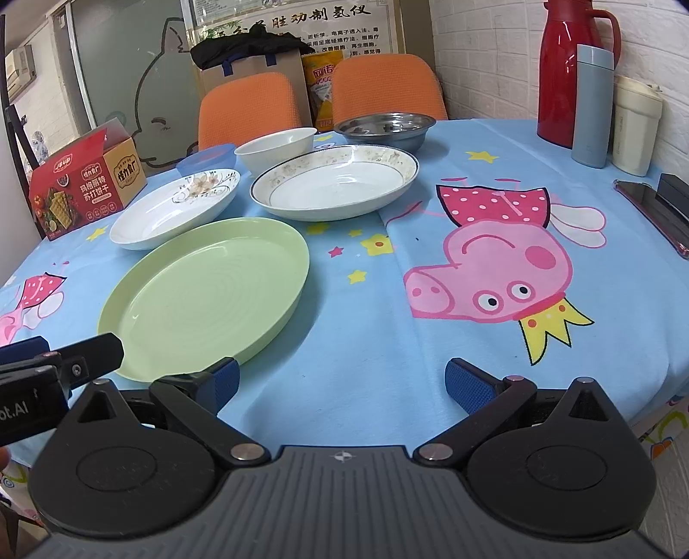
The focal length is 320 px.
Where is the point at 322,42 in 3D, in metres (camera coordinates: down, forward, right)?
(-1.051, 1.138, -0.096)

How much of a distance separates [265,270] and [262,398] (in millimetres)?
114

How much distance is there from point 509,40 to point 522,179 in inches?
25.08

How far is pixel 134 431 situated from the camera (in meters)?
0.053

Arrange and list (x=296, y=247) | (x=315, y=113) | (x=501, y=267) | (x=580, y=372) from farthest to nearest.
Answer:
(x=315, y=113), (x=296, y=247), (x=501, y=267), (x=580, y=372)

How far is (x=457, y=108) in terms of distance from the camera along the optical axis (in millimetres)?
1112

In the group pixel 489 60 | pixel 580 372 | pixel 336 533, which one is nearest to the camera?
pixel 336 533

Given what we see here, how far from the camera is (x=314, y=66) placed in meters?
1.145

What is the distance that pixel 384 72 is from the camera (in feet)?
2.894

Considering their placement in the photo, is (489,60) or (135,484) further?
(489,60)

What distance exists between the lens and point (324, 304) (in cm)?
21.4

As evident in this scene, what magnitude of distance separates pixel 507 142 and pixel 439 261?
0.348 meters

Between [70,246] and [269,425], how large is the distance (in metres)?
0.508

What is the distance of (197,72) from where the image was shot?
1120 mm

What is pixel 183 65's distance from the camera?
1.151m

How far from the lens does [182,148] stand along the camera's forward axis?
4.694 feet

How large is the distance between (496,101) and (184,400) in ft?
3.463

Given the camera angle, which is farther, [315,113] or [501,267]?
[315,113]

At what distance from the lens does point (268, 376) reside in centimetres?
17.3

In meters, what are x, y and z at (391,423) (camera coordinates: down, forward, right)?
(0.069, 0.143, 0.023)

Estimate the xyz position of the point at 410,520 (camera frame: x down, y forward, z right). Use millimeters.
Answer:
(37, 38, 10)
